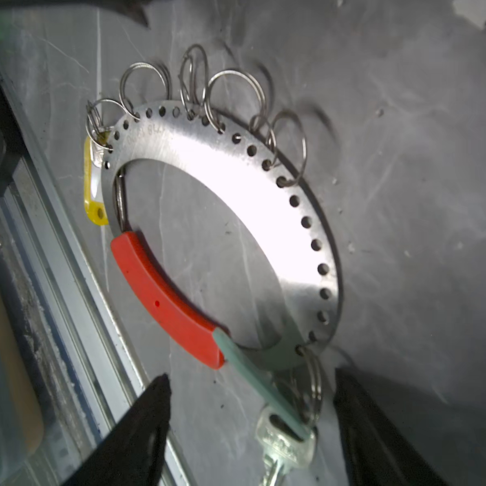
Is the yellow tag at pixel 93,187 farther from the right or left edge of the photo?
Right.
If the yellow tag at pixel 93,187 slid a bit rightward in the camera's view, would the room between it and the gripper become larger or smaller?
Smaller.
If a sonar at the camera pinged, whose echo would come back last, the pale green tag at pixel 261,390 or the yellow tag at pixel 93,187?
The yellow tag.
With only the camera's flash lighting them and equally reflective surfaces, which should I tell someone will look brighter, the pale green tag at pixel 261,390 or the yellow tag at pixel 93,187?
The pale green tag.
